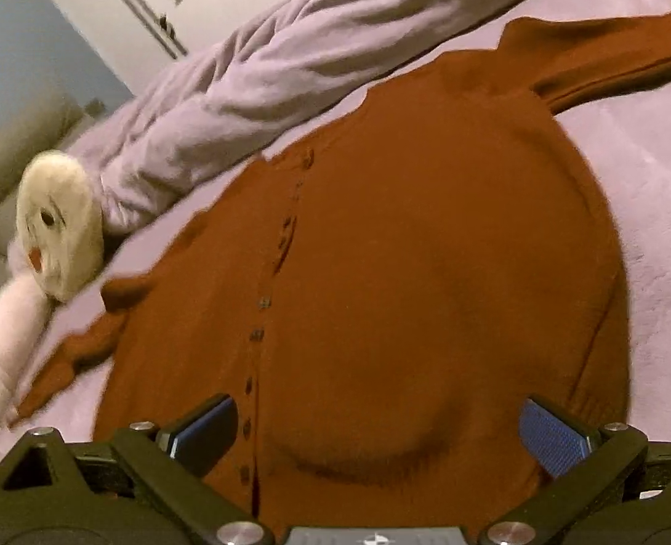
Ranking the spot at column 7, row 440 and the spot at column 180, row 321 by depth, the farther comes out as the spot at column 7, row 440.
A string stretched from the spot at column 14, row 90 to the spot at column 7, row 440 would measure 189.1 centimetres.
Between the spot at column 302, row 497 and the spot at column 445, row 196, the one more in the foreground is the spot at column 302, row 497.
